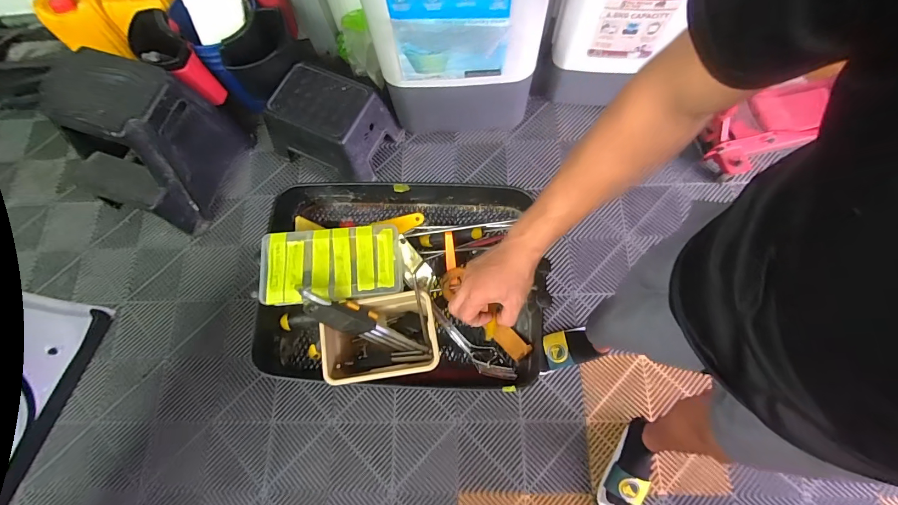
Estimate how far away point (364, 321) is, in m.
0.554
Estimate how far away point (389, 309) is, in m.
0.550
